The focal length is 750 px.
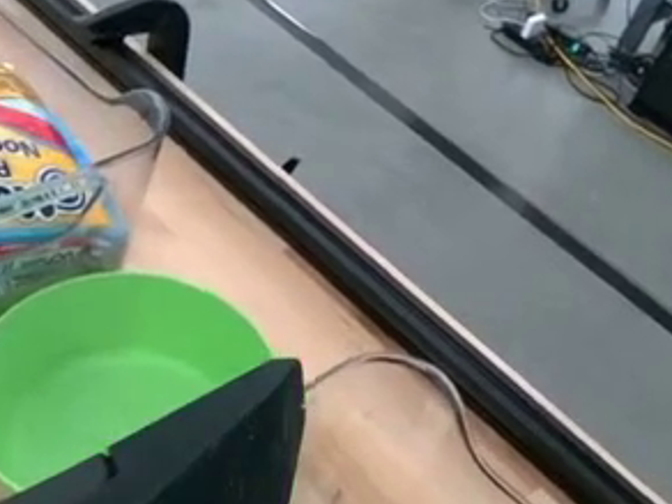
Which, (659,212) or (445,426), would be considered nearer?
(445,426)

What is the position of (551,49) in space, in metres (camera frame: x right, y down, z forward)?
(0.853, -0.802, 2.866)

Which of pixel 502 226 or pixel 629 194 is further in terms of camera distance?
pixel 629 194

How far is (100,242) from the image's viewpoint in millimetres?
363

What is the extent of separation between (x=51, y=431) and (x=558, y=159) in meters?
2.207

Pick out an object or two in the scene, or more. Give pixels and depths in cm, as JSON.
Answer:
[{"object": "green bowl", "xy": [107, 380], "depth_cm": 36.9}]

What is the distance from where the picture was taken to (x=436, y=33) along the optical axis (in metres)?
2.752

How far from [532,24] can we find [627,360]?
63.40 inches

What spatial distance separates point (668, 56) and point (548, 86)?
0.453m

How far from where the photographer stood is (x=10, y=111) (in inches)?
13.90

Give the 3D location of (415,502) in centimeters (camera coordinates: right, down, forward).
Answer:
(4.0, 12.3, 36.2)

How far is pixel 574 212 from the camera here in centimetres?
216.8

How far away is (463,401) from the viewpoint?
415mm

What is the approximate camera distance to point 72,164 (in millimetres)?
363

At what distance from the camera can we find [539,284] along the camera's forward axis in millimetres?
1892

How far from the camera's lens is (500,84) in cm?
261.8

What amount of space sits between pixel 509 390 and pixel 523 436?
1.04 inches

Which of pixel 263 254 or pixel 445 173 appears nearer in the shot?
pixel 263 254
